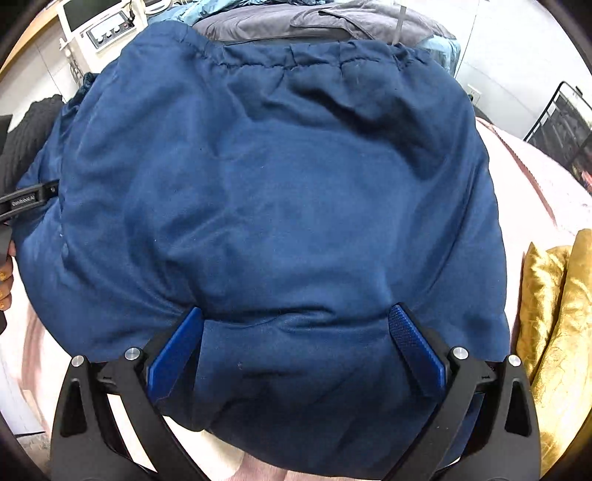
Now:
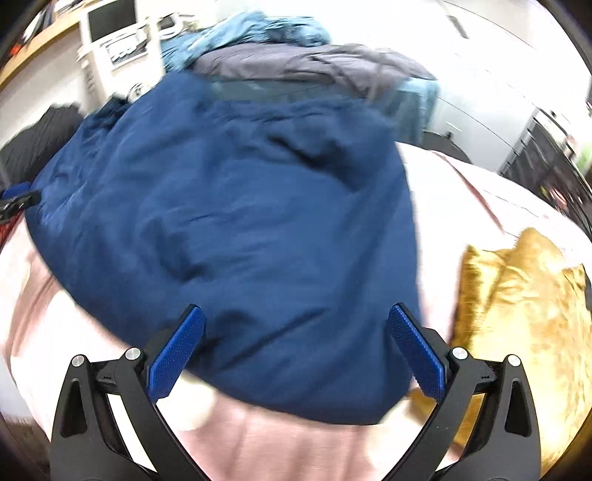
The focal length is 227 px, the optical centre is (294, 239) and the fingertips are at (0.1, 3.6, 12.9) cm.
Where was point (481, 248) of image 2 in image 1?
[543, 249]
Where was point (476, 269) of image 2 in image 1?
[541, 279]
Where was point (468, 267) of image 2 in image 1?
[532, 274]
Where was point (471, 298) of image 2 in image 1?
[536, 316]
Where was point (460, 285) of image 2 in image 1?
[524, 294]
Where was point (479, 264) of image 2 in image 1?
[542, 271]
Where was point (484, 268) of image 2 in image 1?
[548, 276]
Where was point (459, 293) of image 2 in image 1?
[522, 304]
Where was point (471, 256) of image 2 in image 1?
[535, 260]
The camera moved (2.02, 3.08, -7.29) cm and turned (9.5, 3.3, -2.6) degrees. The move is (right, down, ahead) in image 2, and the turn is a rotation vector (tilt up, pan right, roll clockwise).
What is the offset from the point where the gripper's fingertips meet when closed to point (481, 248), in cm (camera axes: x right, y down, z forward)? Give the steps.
Match in image 1: (543, 249)
Lens distortion: significant, but it mostly cancels in the depth
Corrected for the turn = (543, 249) rotated by (-9.5, -3.3, 2.6) degrees = (520, 296)
Disparity in y = 296 − 248 = 48 px
Pixels from centre = 296 − 239 = 57 px
Depth = (focal length × move down − pixels from centre × move ahead) / disparity = (227 × 3.08 − 57 × (-7.29)) / 48 = (699.16 − (-415.53)) / 48 = 1114.69 / 48 = 23.2 cm
Right of the camera ≈ 25.6 cm
Down from the camera ≈ 1.3 cm
Offset = (right, down, depth) − fingertips = (25.6, 1.3, 23.2) − (0.1, 3.6, 12.9) = (25.5, -2.3, 10.3) cm
Would the fingertips close on that exact spot? no
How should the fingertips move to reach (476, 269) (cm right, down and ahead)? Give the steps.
Match in image 1: (541, 279)
Lens distortion: too large to triangulate
Depth by eye ≈ 18.4 cm
Right of the camera ≈ 19.6 cm
Down from the camera ≈ 3.3 cm
Offset = (right, down, depth) − fingertips = (19.6, 3.3, 18.4) − (0.1, 3.6, 12.9) = (19.5, -0.3, 5.5) cm
Would the fingertips close on that exact spot? no
